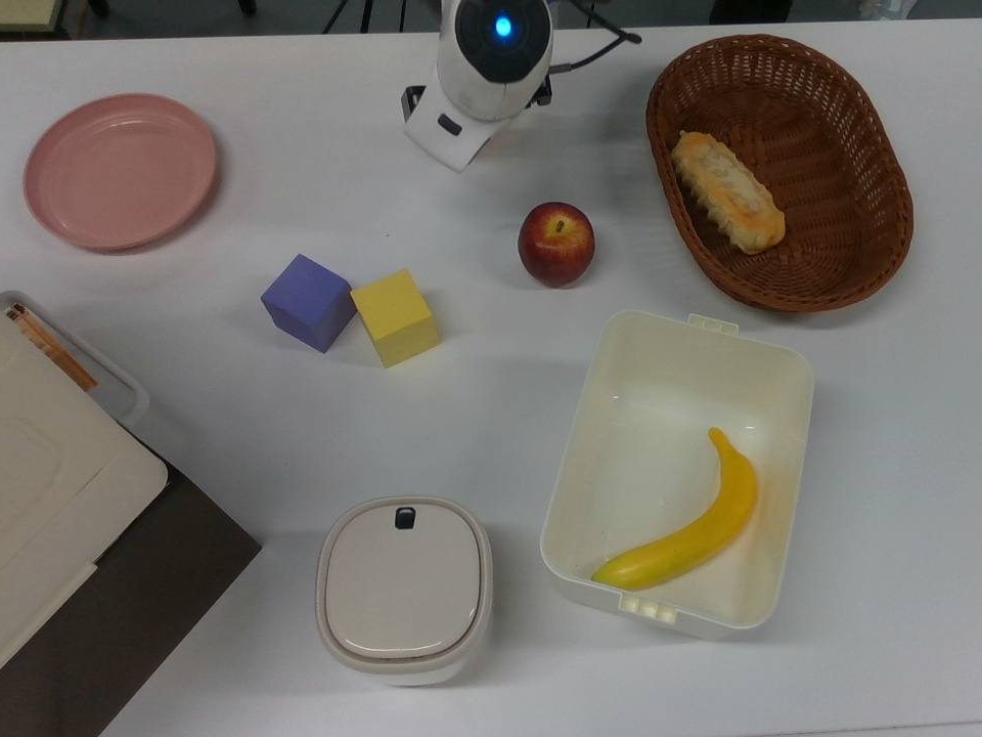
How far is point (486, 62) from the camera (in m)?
0.661
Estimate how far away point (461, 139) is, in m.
0.801
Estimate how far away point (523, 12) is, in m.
0.654
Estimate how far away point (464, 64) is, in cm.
66.6
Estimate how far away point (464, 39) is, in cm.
65.4
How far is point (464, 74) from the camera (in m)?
0.677
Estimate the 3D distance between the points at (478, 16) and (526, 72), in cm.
5.2
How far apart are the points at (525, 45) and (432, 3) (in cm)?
9.9
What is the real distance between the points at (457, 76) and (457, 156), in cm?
12.1
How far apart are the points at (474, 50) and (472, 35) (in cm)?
1.0
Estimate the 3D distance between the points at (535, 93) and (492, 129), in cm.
13.9
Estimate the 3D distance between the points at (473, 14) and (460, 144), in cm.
16.6
